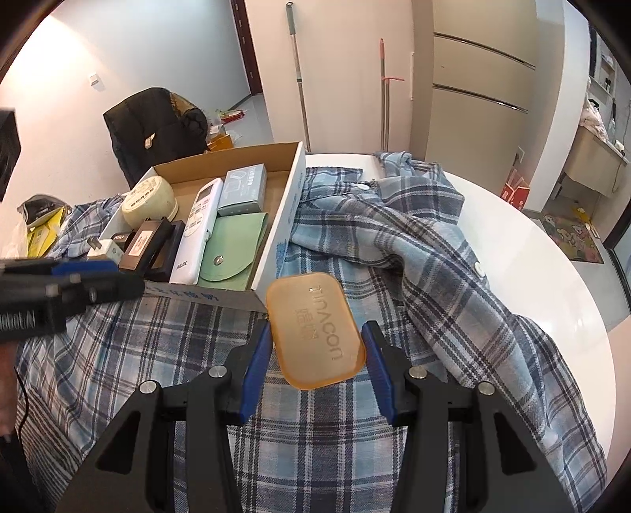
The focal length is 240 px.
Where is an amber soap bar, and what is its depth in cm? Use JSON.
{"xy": [315, 331], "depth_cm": 11.2}
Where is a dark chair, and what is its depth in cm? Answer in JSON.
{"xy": [150, 126], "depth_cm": 99.1}
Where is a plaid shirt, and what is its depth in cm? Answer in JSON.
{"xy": [394, 276], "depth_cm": 18.4}
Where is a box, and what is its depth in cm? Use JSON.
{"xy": [284, 213], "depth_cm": 19.2}
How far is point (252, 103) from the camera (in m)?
3.018
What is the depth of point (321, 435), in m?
0.125
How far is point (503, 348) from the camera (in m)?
0.101
